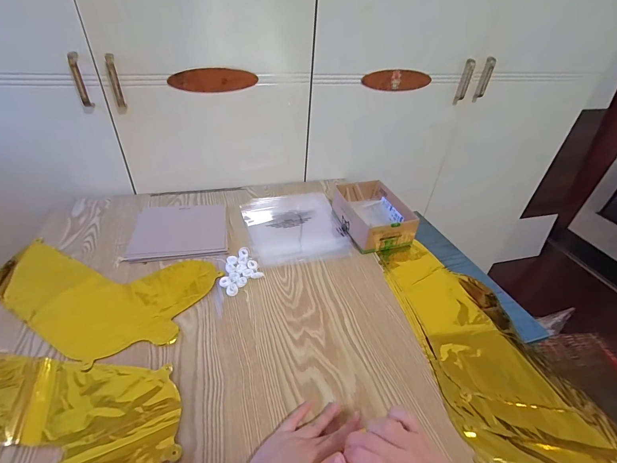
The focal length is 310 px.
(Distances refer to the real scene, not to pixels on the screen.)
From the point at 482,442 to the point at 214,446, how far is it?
32.9 centimetres

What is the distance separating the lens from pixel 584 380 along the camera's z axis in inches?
29.92

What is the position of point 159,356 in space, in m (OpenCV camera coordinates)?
(-0.222, 0.185, 0.446)

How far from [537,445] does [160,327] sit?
54.1cm

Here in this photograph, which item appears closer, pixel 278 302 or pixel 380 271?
pixel 278 302

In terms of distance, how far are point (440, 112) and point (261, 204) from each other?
641 millimetres

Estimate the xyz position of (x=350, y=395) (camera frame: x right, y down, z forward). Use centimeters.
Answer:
(5.7, 22.5, 42.5)

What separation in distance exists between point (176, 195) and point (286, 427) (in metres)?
0.629

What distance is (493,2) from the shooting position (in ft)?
3.481

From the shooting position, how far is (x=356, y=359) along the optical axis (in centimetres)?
46.8

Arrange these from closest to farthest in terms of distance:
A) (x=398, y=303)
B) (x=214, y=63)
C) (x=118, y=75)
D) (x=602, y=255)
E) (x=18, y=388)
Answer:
(x=18, y=388), (x=398, y=303), (x=118, y=75), (x=214, y=63), (x=602, y=255)

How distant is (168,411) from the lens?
387 mm

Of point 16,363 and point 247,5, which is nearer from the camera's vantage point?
point 16,363

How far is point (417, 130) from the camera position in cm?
105.6

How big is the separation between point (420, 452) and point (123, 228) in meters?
0.680

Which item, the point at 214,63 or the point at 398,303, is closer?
the point at 398,303

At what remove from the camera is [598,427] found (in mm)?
423

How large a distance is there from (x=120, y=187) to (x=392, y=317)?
3.235ft

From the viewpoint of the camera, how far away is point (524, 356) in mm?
508

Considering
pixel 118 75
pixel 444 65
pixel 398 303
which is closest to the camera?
pixel 398 303

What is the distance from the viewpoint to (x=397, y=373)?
457 mm

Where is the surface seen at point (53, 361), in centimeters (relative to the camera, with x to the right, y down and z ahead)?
(-36.4, 18.5, 42.4)

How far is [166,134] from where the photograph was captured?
75.3 cm
